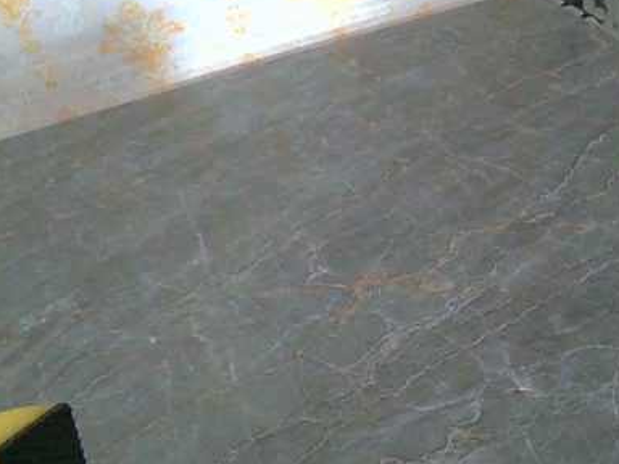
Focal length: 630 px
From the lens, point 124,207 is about 14.2 in away.
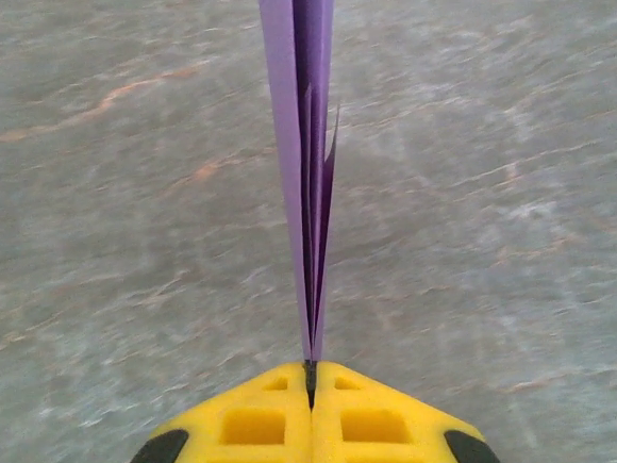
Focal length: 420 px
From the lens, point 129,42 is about 13.8 in away.
